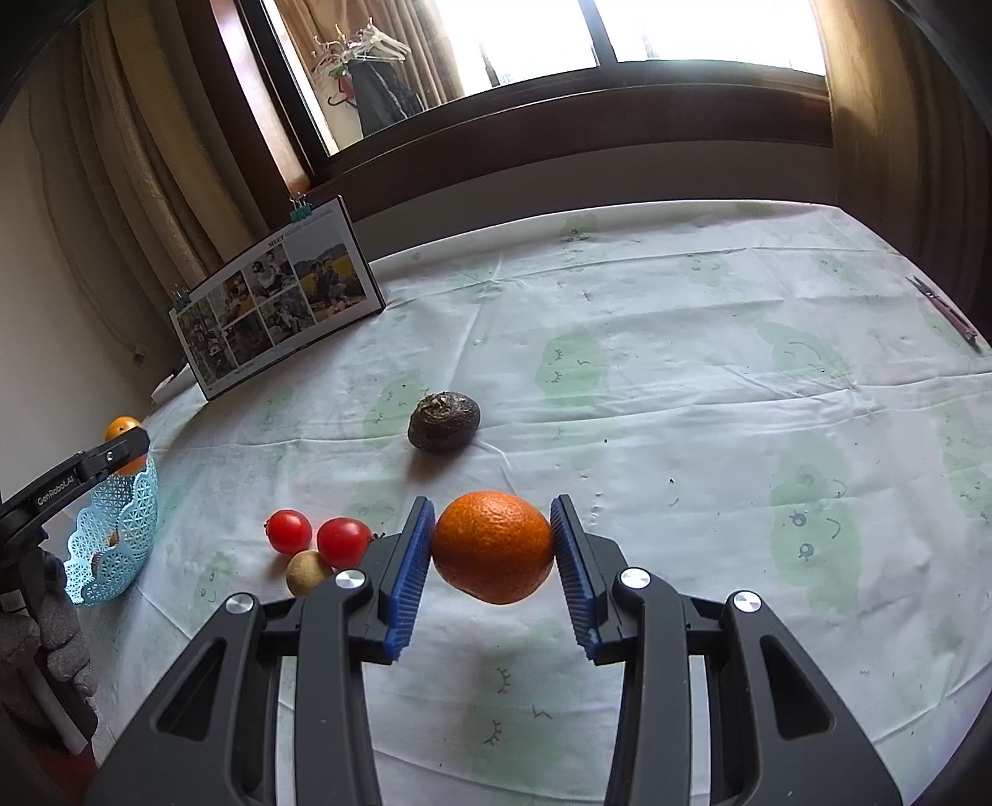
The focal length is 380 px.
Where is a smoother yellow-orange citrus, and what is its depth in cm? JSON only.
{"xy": [490, 544], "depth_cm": 10.1}
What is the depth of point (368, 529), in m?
0.171
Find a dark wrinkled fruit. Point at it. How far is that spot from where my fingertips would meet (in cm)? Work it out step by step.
Where the fingertips would meet: at (496, 514), depth ~ 12.9 cm
Dark wrinkled fruit: at (446, 418), depth ~ 20.4 cm
Forward = object depth - fingertip depth = 20.4 - 12.9 = 7.5 cm
Right of the fingertips ~ -2.6 cm
Down from the fingertips ~ -3.2 cm
Straight-line distance = sqrt(forward**2 + right**2 + down**2) = sqrt(7.5**2 + (-2.6)**2 + (-3.2)**2) = 8.6 cm
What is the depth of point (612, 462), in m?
0.171
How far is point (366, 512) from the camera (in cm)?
19.9
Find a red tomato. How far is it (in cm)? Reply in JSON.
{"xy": [287, 530], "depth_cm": 18.2}
